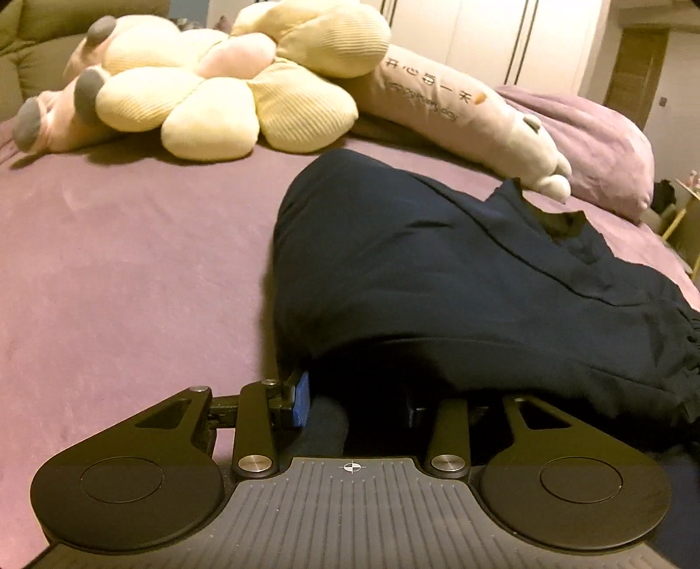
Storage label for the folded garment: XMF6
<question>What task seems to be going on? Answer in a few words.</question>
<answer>Handling or folding a dark garment</answer>
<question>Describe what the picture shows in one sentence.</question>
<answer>A two-fingered gripper is at a dark navy garment on a pinkish-purple bed, with soft plush toys and pillows behind it.</answer>
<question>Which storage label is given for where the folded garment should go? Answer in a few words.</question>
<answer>XMF6</answer>
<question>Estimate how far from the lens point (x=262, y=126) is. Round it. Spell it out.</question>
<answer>Seventeen inches.</answer>
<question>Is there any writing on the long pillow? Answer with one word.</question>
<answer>Yes</answer>
